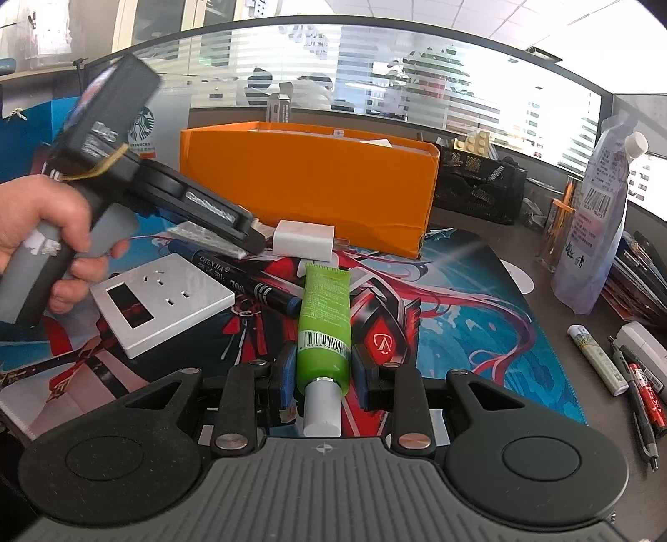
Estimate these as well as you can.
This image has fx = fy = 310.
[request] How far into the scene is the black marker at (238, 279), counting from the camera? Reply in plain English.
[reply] The black marker at (238, 279) has a depth from the camera of 22.4 centimetres.
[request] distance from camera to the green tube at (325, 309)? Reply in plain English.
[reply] The camera sees the green tube at (325, 309) at a depth of 14.7 centimetres.
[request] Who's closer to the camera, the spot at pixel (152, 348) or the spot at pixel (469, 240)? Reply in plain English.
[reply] Between the spot at pixel (152, 348) and the spot at pixel (469, 240), the lens is nearest to the spot at pixel (152, 348).
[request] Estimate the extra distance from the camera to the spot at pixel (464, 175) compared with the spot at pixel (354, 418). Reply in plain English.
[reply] Measured from the camera, the spot at pixel (464, 175) sits behind the spot at pixel (354, 418) by 32.7 centimetres.
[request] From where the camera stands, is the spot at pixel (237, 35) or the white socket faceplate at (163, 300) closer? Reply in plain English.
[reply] Between the spot at pixel (237, 35) and the white socket faceplate at (163, 300), the one more in the foreground is the white socket faceplate at (163, 300).
